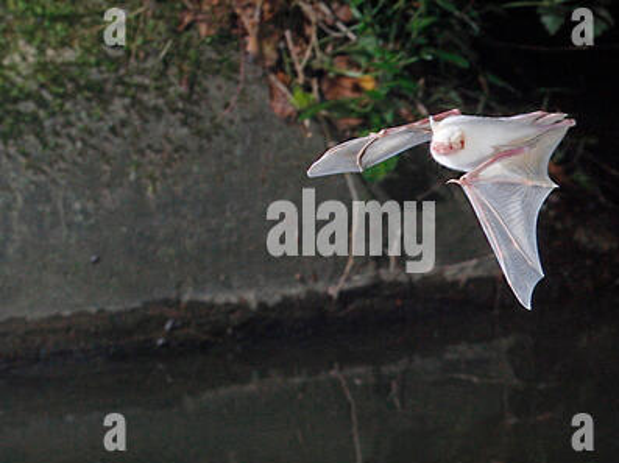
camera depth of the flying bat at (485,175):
0.932 meters.
